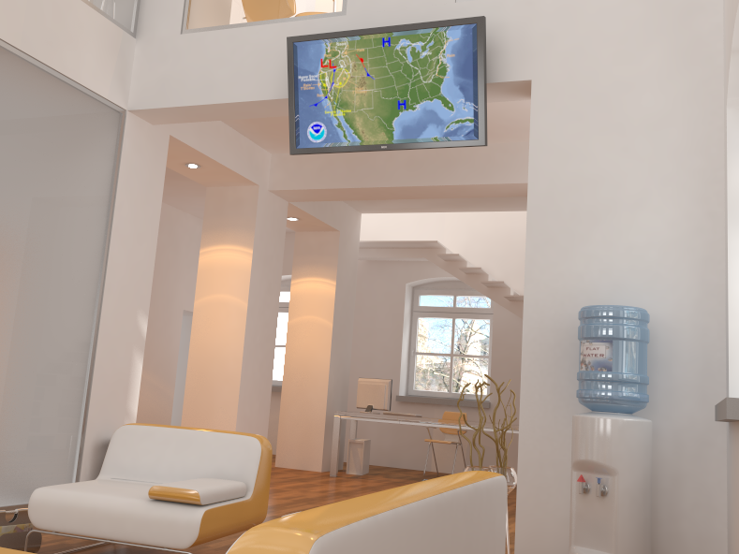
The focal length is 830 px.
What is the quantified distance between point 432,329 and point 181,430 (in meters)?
9.84

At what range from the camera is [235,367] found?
827 centimetres

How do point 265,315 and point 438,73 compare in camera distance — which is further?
point 265,315

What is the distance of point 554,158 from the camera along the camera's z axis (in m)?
5.21

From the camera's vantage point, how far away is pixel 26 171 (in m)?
5.47

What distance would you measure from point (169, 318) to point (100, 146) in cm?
576

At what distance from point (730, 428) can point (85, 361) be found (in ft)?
14.1

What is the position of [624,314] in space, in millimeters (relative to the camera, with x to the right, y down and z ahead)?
(1359, 201, 4502)

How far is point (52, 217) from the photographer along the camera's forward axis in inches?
225

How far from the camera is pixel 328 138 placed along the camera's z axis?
569cm

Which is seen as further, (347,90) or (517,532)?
(347,90)

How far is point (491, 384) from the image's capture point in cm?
1155

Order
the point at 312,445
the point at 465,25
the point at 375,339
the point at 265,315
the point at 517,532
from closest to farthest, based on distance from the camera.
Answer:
the point at 517,532, the point at 465,25, the point at 265,315, the point at 312,445, the point at 375,339

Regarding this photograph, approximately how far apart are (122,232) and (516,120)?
137 inches

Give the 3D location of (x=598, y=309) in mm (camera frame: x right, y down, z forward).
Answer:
(1238, 173, 4550)

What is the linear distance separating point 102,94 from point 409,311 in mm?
7022

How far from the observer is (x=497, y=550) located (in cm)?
300

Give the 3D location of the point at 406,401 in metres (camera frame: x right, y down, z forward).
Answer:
(0.52, 1.78, 11.92)

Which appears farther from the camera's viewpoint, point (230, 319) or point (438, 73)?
point (230, 319)

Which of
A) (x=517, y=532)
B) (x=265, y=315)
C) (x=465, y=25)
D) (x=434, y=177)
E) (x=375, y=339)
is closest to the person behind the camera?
(x=517, y=532)

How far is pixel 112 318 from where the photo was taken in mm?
6336

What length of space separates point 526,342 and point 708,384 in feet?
3.35

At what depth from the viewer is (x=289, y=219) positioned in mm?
10007
